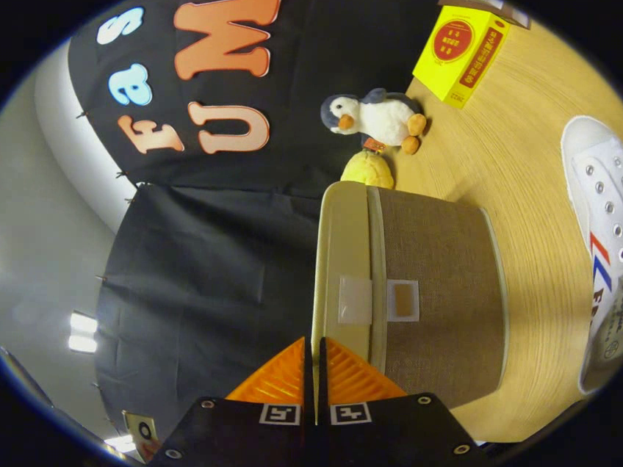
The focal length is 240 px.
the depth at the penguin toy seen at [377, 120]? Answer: 42.2 centimeters.
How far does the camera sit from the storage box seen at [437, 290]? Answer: 17.9 centimeters.
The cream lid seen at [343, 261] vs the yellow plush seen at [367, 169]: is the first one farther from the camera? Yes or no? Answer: No.
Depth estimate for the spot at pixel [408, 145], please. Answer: 44.2 centimeters.
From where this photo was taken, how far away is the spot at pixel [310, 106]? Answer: 68.5 centimeters.
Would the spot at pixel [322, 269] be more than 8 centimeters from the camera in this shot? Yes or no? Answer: Yes.
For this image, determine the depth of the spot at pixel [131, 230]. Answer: 104.1 centimeters.
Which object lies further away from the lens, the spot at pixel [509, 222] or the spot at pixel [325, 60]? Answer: The spot at pixel [325, 60].
